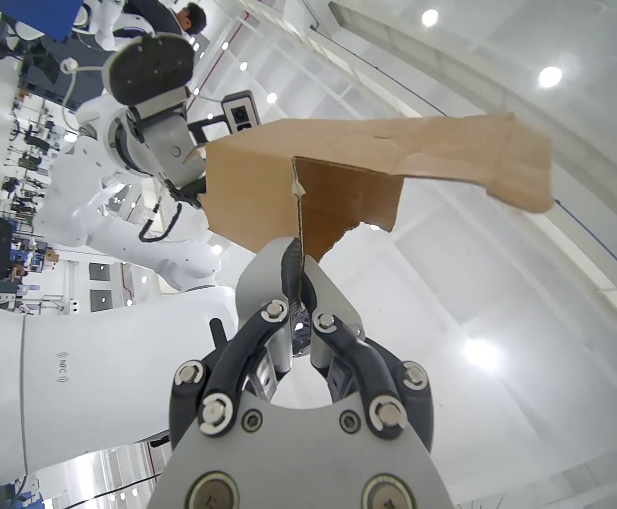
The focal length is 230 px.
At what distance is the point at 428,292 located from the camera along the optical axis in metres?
4.533

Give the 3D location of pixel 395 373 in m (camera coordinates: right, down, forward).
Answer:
(0.030, 0.036, 0.073)

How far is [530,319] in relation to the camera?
379.3 cm

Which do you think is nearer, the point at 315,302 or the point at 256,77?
the point at 315,302

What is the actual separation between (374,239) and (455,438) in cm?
422.6

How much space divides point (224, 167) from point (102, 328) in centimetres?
35.9

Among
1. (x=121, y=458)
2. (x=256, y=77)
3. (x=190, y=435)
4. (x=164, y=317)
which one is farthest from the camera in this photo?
(x=256, y=77)

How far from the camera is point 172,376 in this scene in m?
0.359

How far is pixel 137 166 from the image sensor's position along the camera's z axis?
0.247 m

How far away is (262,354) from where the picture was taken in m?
0.079

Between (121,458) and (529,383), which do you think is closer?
(529,383)

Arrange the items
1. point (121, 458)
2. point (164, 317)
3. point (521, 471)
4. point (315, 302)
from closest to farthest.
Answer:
point (315, 302) → point (164, 317) → point (521, 471) → point (121, 458)

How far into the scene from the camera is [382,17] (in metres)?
4.150

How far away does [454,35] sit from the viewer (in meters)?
3.501

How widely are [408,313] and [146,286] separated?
7209 mm

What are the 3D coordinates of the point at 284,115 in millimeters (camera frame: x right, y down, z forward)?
(-434, -3981, 6230)

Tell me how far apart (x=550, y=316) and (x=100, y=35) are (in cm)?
660.4

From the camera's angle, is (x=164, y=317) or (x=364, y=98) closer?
(x=164, y=317)

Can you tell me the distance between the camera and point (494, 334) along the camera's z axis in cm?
403.9

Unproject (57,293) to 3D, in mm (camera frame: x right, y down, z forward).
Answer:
(-7334, 1002, 6492)

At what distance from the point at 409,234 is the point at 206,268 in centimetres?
494.5

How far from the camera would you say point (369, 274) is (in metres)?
5.100

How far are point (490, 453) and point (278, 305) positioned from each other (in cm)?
632.8
